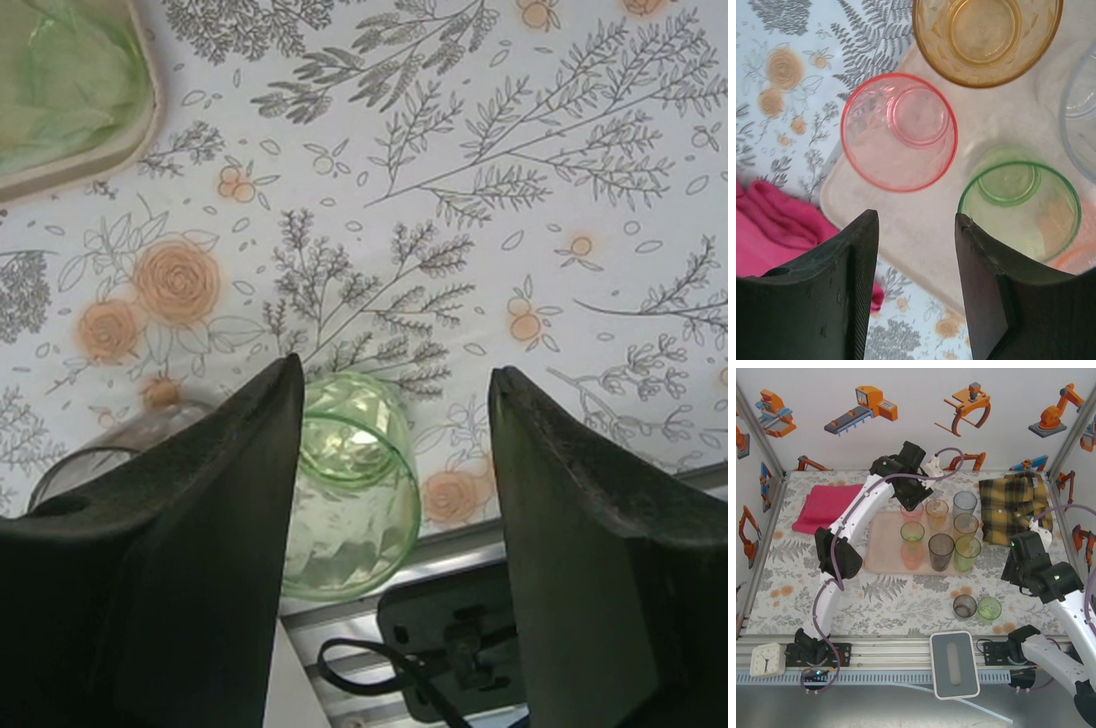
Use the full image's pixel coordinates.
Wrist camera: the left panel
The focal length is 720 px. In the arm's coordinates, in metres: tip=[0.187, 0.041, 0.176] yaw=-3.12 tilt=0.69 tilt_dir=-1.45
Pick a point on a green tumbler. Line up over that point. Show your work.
Green tumbler: at (349, 482)
Going straight down, the gripper lands at: (432, 261)
Gap right in the image ≈ -0.037 m
Gap up in the image ≈ -0.104 m
Image right, in the arm's axes = (cos(yaw), sin(yaw)) = (cos(-3.12), sin(-3.12)) = (-1.000, -0.022)
Image up, in the arm's axes = (-sin(yaw), cos(yaw)) = (0.022, -1.000)
Move = gap right * image right + gap up * image up = -0.037 * (-1.000, -0.022) + (-0.104) * (0.022, -1.000) = (0.035, 0.105) m
Goal = tip + move = (0.187, 0.041) + (0.035, 0.105) = (0.222, 0.146) m
Distance to move = sqrt(0.035^2 + 0.105^2) = 0.111 m
Lined up to begin with (within 0.02 m)? 0.111 >= 0.02, so no
